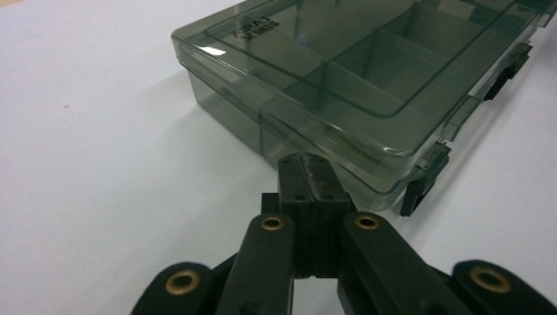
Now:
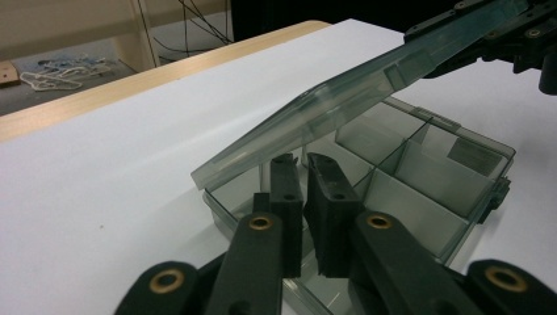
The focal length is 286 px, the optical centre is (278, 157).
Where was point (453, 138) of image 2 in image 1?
[471, 7]
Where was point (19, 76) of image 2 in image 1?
out of view
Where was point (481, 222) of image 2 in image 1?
[490, 98]
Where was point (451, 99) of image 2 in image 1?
out of view
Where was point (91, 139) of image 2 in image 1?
[48, 23]
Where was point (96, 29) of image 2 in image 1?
out of view
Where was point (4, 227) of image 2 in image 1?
out of view
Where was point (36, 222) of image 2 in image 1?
out of view
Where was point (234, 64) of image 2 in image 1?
out of view
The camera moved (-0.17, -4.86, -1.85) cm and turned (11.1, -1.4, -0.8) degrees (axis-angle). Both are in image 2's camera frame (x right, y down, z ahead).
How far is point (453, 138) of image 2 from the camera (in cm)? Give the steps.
In image 1: (471, 7)
Lens distortion: small
With the camera's turn undone = (471, 7) rotated by (-11.1, 1.4, 0.8) degrees = (468, 73)
Parallax in y = 73 − 138 = -65 px
Pixels from centre = 73 − 157 = -84 px
Depth = (focal length × move down − pixels from centre × move ahead) ÷ parallax = (286 × (-4.86) − (-84) × (-1.85)) ÷ (-65) = (-1389.96 − 155.4) ÷ (-65) = -1545.36 ÷ (-65) = 23.8 cm
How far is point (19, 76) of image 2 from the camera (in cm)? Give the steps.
In image 1: out of view, so can't triangulate
Estimated depth ≈ 170.8 cm
